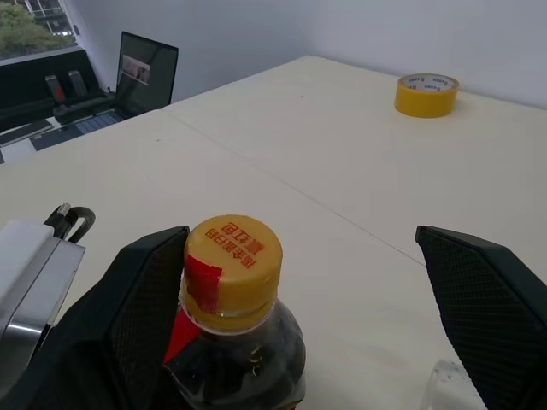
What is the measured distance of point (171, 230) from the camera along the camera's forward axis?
90 millimetres

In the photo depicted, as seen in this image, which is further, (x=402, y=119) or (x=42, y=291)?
(x=402, y=119)

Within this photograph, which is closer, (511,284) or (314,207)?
(511,284)

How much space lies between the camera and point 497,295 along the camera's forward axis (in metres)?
0.068

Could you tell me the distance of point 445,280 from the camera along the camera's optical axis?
0.088 m

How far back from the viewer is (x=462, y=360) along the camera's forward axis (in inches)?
3.12

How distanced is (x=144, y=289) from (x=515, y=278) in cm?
7.6

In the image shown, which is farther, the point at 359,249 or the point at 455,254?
the point at 359,249

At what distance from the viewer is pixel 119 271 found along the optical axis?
69 millimetres

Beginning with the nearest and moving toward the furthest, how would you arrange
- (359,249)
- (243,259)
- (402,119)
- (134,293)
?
(134,293) < (243,259) < (359,249) < (402,119)

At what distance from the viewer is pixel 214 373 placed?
100mm

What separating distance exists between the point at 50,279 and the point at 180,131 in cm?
50.7

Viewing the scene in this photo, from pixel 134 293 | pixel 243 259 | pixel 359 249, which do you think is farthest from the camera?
pixel 359 249

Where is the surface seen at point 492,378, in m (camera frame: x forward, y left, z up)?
(0.069, -0.047, -0.036)

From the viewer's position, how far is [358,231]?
0.343m

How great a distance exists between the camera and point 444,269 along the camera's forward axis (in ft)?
0.291

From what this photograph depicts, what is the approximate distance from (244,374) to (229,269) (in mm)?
39

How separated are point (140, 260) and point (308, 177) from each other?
0.372 meters

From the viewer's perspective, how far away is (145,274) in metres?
0.070

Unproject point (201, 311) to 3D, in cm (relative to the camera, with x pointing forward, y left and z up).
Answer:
(9.4, 1.9, -3.0)

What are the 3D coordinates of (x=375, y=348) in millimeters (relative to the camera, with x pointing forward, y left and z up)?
(241, -77, -103)

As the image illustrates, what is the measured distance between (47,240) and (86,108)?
962mm

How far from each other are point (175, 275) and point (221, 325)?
22 millimetres
